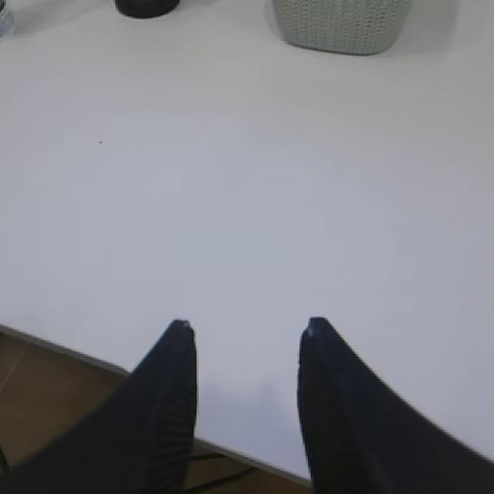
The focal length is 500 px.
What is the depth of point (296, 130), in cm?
47.3
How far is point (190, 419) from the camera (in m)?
0.110
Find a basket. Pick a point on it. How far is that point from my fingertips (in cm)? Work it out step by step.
Where the fingertips would meet: at (244, 333), depth ~ 12.1 cm
Basket: at (342, 26), depth ~ 50.6 cm
Forward = object depth - fingertip depth = 50.6 - 12.1 = 38.5 cm
Right of the fingertips ~ 9.3 cm
Down from the fingertips ~ -22.5 cm
Distance = sqrt(forward**2 + right**2 + down**2) = sqrt(38.5**2 + 9.3**2 + (-22.5)**2) = 45.6 cm
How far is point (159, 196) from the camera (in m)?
0.432
